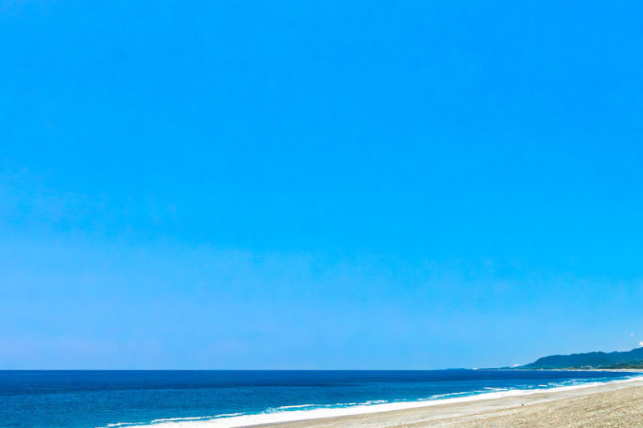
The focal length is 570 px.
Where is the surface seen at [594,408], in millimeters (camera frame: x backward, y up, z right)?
(-27872, -10181, 14040)

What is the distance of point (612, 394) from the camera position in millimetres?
33427

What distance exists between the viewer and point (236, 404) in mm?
76258

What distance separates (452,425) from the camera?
32.6 metres

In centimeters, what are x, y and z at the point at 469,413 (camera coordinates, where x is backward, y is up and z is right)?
(-4561, -1707, 1248)

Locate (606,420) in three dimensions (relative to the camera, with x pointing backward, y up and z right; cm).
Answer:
(-2404, -931, 1265)

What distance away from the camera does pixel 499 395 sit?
3018 inches

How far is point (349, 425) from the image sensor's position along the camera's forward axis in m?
42.0

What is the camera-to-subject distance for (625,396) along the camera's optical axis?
101ft

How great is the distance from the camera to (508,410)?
146 feet

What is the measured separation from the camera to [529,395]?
2996 inches

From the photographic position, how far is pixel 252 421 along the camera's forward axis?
171ft
